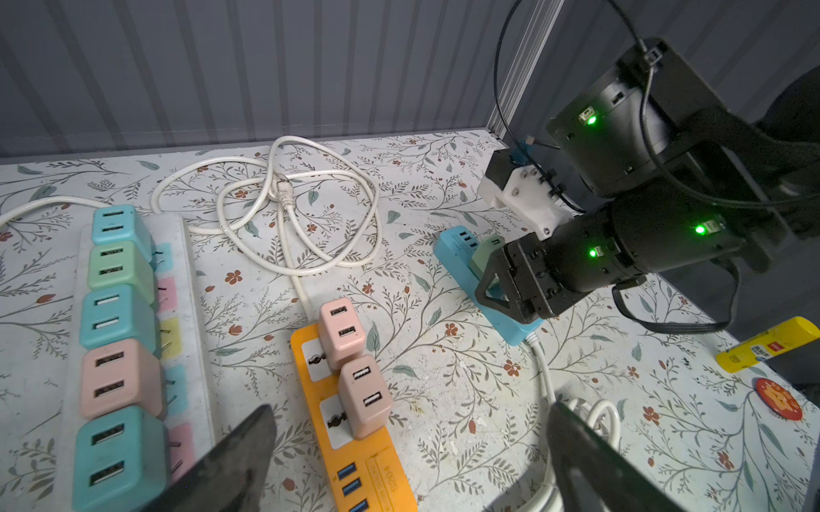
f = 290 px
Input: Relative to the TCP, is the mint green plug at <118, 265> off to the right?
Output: No.
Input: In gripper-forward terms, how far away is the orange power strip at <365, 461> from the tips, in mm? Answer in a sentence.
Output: The forward offset of the orange power strip at <365, 461> from the gripper's fingertips along the gripper's axis is 59mm.
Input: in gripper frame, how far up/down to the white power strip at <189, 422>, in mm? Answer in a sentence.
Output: In the tool frame, the vertical correction needed to align with the white power strip at <189, 422> is 98mm down.
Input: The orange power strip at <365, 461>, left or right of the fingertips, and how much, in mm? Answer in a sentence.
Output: The lateral offset of the orange power strip at <365, 461> from the gripper fingertips is 31mm left.
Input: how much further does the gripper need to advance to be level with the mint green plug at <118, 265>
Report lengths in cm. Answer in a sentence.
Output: Along the gripper's pointing direction, the mint green plug at <118, 265> lies ahead of the fingertips by 12.2cm.
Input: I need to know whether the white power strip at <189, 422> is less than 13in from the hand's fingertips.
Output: Yes.
